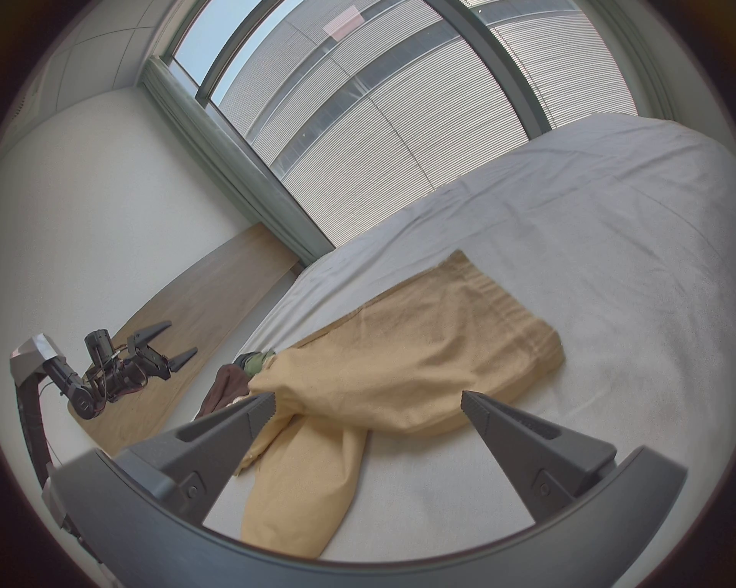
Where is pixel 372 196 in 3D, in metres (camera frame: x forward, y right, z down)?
(1.080, 0.029, -0.569)

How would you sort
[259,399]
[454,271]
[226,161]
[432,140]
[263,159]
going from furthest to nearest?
[263,159] → [226,161] → [432,140] → [454,271] → [259,399]

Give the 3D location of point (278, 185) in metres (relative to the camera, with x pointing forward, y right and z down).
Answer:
(1.116, -0.570, -0.701)

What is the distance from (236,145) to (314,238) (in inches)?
31.85

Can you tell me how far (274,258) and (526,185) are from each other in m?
1.311

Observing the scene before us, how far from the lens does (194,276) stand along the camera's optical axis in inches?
31.54

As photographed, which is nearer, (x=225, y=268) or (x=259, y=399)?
(x=259, y=399)

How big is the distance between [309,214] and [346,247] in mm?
467

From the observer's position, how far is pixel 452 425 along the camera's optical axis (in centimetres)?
12.4

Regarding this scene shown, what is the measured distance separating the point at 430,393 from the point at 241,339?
3.388ft

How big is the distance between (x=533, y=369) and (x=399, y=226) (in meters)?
0.647

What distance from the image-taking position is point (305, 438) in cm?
18.4

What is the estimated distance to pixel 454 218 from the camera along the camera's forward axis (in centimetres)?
43.9

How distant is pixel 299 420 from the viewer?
0.230m

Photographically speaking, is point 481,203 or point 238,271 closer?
point 481,203

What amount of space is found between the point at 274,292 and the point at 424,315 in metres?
1.113

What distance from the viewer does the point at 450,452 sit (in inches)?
4.70

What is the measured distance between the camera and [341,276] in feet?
2.125

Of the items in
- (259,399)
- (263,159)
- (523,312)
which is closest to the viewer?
(259,399)

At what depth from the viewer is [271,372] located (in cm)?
26.7

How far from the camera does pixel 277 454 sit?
202 millimetres

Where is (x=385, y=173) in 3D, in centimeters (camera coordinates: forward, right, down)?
(98.3, 9.7, -66.2)

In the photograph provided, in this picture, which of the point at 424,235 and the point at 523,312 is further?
the point at 424,235
